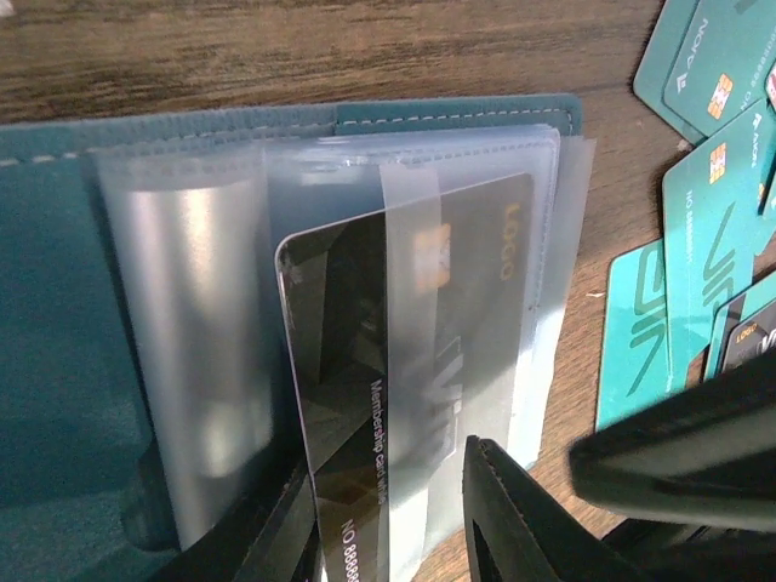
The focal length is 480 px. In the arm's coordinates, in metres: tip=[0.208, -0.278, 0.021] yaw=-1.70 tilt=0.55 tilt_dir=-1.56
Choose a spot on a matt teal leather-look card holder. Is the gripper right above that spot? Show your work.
Matt teal leather-look card holder: at (74, 423)
Spot straight below the gripper: (395, 468)
Offset right in the picture: about -0.050 m
Offset up in the picture: about 0.024 m
Picture right, in the arm's axes = (cos(yaw), sin(yaw)) = (cos(-1.70), sin(-1.70)) = (-0.129, -0.992)
Picture up, in the arm's axes = (-sin(yaw), cos(yaw)) = (0.992, -0.129)
Move = offset right * picture right + offset up * picture up = -0.050 * (-0.129, -0.992) + 0.024 * (0.992, -0.129) = (0.030, 0.047) m
Goal = tip + move = (0.208, -0.278) + (0.030, 0.047) = (0.238, -0.231) m
Length of the move = sqrt(0.030^2 + 0.047^2) = 0.056 m
Lined up (within 0.02 m)? 0.056 >= 0.02, so no
